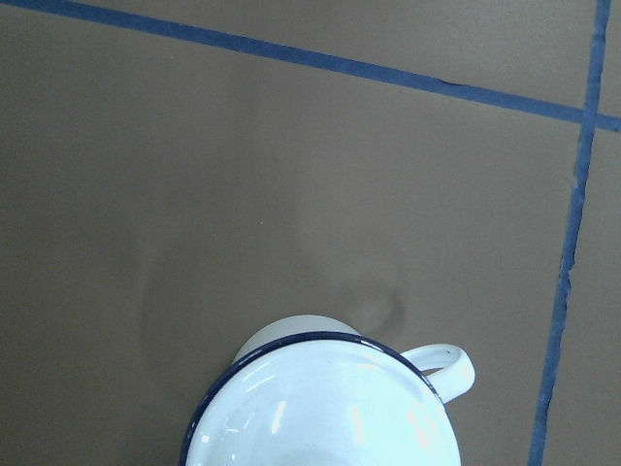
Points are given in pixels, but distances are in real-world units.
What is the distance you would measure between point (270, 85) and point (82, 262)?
0.509ft

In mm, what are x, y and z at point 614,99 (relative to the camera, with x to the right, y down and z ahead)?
(199, -89, 293)

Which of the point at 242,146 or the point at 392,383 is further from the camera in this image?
the point at 242,146

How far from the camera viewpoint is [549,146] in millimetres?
289

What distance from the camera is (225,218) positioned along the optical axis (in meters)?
0.275

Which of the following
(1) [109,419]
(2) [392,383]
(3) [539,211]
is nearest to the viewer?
(2) [392,383]

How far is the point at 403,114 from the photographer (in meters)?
0.284

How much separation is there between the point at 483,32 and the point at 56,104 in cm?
26.9

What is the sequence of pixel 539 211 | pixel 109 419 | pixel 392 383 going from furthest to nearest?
pixel 539 211 → pixel 109 419 → pixel 392 383

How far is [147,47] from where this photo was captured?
10.86 inches

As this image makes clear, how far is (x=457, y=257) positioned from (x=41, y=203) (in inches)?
10.02

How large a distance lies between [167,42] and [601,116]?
0.918 ft

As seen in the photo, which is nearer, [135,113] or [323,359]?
[323,359]

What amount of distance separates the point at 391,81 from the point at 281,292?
14.9cm

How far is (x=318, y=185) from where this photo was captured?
0.279m

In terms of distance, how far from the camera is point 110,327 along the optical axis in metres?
0.267

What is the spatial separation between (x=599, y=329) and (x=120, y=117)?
32.6 cm

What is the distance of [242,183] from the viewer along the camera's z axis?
27.6cm

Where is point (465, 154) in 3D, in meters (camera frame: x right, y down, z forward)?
(0.098, -0.051, 0.285)

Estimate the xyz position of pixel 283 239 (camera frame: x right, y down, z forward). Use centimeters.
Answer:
(-1.7, 0.2, 27.6)

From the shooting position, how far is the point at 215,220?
27.4cm

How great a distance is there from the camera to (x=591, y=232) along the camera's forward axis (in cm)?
28.9

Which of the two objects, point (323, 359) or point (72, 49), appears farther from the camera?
point (72, 49)
